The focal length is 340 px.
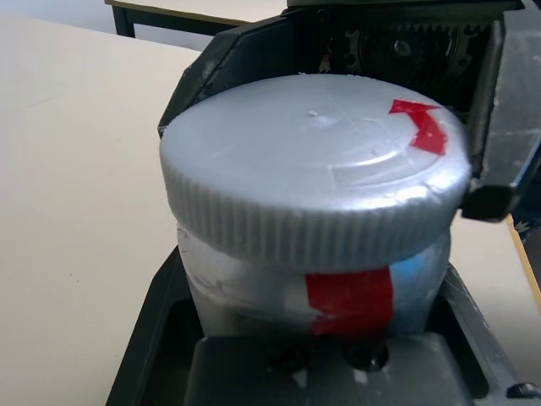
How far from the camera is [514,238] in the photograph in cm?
34.2

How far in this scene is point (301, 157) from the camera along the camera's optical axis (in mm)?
61

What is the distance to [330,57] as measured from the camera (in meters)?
0.13

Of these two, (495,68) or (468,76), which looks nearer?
(495,68)

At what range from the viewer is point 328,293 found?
6.0 centimetres

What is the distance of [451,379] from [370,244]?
0.03 metres

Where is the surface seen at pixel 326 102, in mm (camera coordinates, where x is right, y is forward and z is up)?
(12, 80, 24)

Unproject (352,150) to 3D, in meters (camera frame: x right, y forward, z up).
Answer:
(0.014, 0.063, 0.010)

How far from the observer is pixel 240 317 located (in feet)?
0.22

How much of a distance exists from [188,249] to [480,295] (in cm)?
29.0

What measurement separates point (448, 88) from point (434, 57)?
1.2cm

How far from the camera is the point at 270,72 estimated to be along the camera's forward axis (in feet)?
0.41

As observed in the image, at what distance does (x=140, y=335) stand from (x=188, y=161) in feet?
0.14

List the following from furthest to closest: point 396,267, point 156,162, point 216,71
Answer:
1. point 156,162
2. point 216,71
3. point 396,267

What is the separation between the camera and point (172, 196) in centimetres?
6.4

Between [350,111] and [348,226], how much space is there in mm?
36

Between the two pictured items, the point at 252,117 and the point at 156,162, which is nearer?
the point at 252,117

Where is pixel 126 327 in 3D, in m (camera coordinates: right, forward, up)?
(-0.096, 0.208, -0.080)

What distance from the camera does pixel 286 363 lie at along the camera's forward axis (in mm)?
61

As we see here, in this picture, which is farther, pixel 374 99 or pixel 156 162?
pixel 156 162

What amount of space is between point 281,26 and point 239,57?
25 mm

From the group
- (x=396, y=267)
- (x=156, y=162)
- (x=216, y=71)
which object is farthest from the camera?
(x=156, y=162)

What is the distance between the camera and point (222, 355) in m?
0.06
